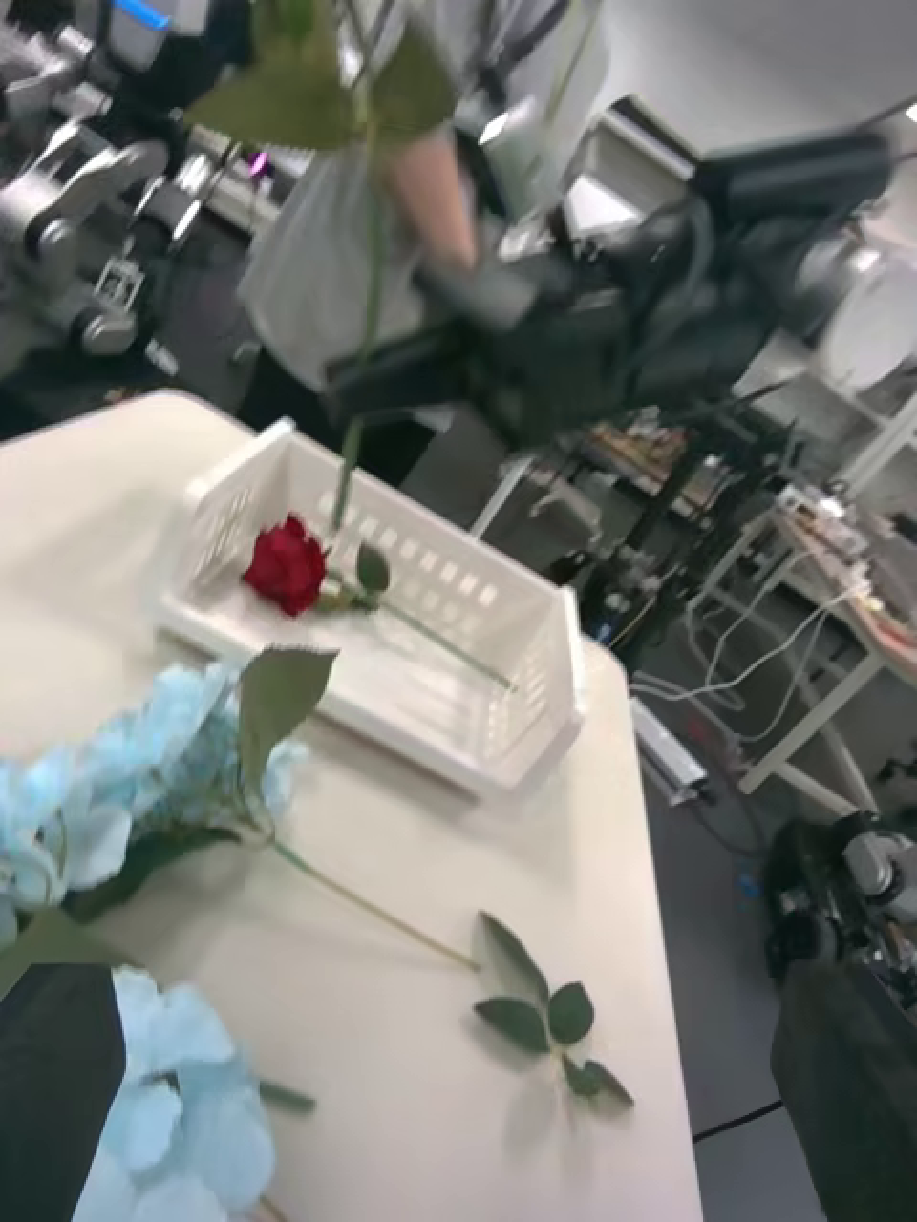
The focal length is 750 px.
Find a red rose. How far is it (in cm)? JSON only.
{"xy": [287, 566], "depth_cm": 67.3}
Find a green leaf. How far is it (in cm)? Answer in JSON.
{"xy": [524, 1024], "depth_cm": 48.1}
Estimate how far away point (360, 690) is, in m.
0.67
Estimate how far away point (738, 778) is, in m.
2.75
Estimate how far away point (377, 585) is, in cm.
79.4
